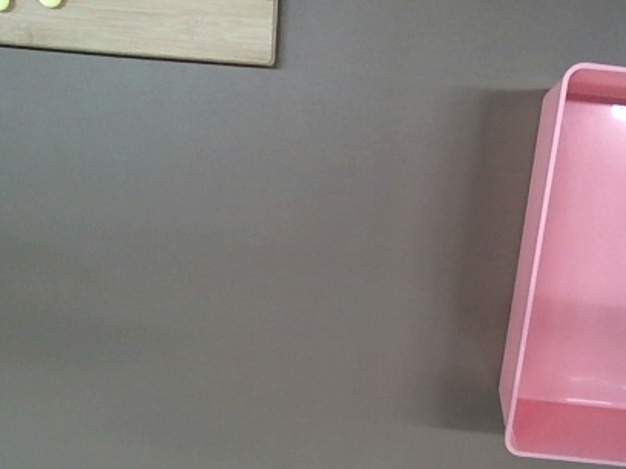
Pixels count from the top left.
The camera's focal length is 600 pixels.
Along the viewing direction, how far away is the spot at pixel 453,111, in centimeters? Roughly 53.9 centimeters.
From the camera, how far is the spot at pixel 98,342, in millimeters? Roughly 623 millimeters.
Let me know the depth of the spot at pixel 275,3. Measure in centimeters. Roughly 54.1 centimeters.
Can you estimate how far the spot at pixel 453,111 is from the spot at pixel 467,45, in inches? Roughly 2.3 inches.
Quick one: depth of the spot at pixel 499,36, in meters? Roughly 0.524 meters.
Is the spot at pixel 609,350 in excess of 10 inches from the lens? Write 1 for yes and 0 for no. 1
